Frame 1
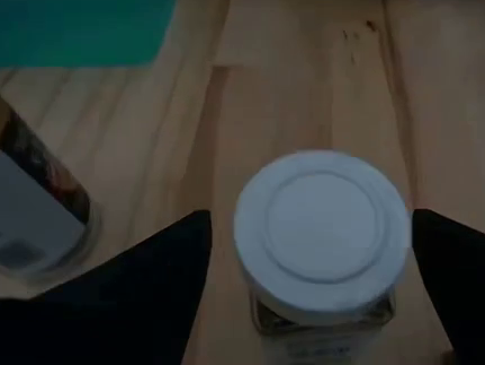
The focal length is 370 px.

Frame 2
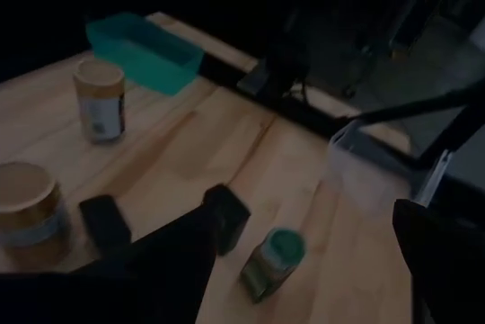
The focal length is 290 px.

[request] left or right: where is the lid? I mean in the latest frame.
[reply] left
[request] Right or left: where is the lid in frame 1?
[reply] right
